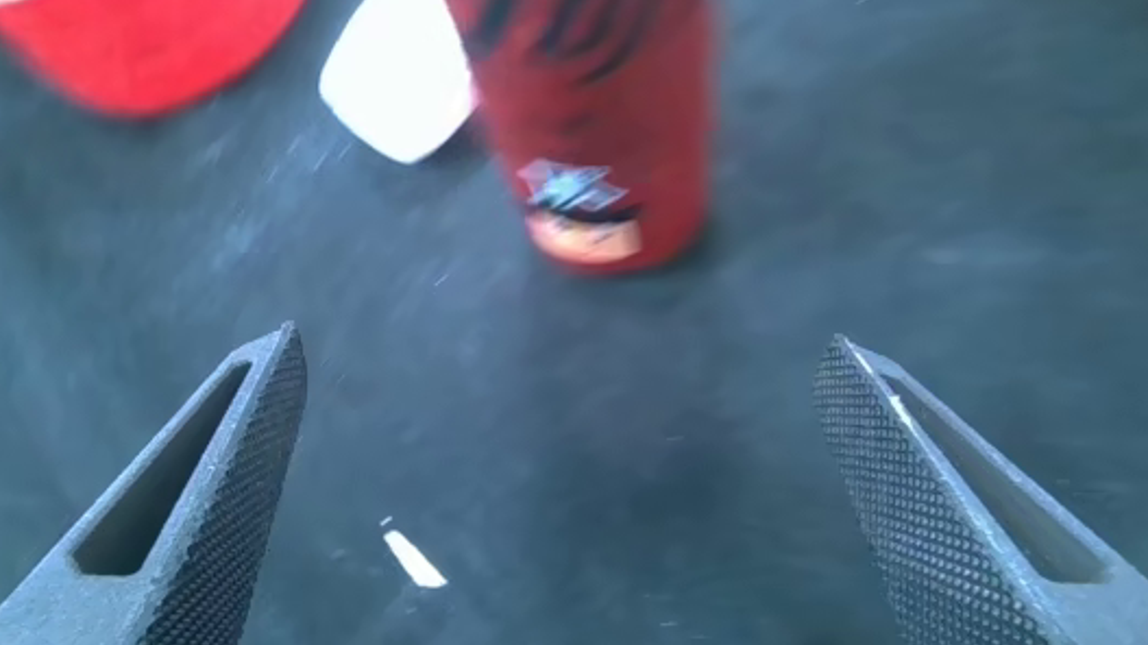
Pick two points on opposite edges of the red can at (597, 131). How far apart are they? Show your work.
Real span: about 5.2 cm
Opposite edges: (489, 131), (711, 131)
Span in the image = 711 - 489 = 222 px
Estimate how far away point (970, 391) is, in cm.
18.4
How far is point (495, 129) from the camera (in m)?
0.152
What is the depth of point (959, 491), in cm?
9.2
